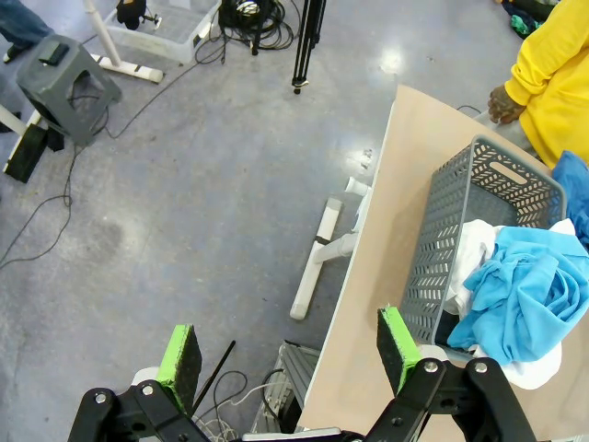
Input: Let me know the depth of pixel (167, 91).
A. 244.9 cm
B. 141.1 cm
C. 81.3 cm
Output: B. 141.1 cm
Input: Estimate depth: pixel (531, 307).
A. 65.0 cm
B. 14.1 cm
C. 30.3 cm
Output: C. 30.3 cm
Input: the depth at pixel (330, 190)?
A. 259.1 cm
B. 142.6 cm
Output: B. 142.6 cm
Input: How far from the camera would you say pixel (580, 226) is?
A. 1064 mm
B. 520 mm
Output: B. 520 mm
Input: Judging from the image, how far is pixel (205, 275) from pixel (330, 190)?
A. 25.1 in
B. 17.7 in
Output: A. 25.1 in
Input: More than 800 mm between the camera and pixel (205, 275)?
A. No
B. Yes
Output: B. Yes
